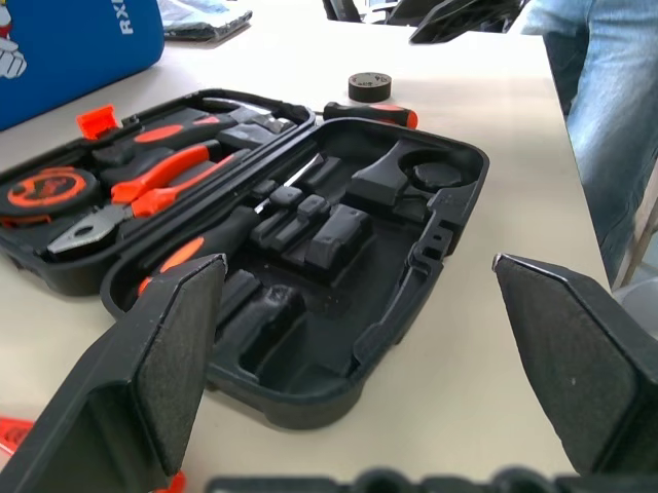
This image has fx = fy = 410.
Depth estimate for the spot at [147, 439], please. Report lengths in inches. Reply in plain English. The distance from the camera to the spot at [147, 439] is 2.5 in.
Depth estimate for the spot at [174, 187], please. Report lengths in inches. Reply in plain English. The distance from the camera to the spot at [174, 187] is 10.0 in.
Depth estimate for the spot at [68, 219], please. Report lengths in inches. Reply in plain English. The distance from the camera to the spot at [68, 219] is 9.4 in.
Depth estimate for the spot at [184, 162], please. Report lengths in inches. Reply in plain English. The distance from the camera to the spot at [184, 162] is 11.3 in.
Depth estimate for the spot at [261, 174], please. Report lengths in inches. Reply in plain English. The distance from the camera to the spot at [261, 174] is 10.7 in.
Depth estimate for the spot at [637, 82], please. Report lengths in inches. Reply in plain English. The distance from the camera to the spot at [637, 82] is 25.9 in.
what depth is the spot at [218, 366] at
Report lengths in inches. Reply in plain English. The camera sees the spot at [218, 366] at a depth of 6.3 in.
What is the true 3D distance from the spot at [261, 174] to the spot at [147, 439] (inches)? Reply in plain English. The spot at [147, 439] lies at a distance from the spot at [261, 174] of about 8.9 in.
